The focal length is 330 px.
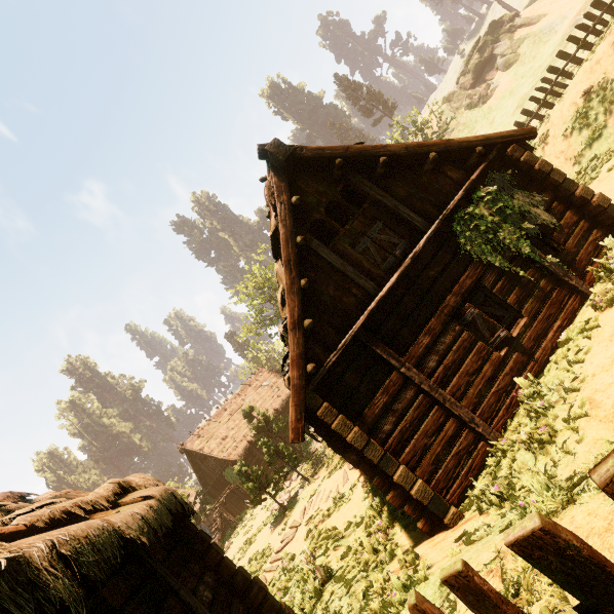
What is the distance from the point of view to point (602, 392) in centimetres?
515

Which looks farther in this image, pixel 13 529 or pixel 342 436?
pixel 342 436

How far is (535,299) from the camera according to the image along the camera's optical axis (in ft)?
24.0

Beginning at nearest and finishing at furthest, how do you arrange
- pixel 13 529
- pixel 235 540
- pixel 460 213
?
pixel 13 529
pixel 460 213
pixel 235 540

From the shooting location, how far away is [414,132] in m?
33.4

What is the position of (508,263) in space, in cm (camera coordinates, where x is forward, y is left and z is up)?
(751, -463, 100)

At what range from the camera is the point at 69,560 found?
3068 millimetres

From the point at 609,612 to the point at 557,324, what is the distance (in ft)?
22.2

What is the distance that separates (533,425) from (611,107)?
14431 millimetres

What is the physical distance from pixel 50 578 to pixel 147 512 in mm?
2253

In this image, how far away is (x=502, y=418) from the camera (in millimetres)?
6666

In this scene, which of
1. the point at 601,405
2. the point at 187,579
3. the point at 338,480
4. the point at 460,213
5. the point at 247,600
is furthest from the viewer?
the point at 338,480

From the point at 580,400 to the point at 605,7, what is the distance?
60.3ft

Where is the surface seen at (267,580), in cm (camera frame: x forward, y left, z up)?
(1133, 136, -952)

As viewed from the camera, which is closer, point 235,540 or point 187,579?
point 187,579

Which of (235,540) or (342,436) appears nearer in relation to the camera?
(342,436)

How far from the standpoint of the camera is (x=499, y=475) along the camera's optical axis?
588 centimetres

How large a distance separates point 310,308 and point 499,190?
5.42 meters

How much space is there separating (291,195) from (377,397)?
205 inches

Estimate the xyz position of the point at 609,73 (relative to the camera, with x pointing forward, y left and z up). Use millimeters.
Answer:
(12971, -11904, 9187)

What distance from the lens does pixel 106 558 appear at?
3200mm

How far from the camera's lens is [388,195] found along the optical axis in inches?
319

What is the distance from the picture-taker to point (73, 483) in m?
67.2
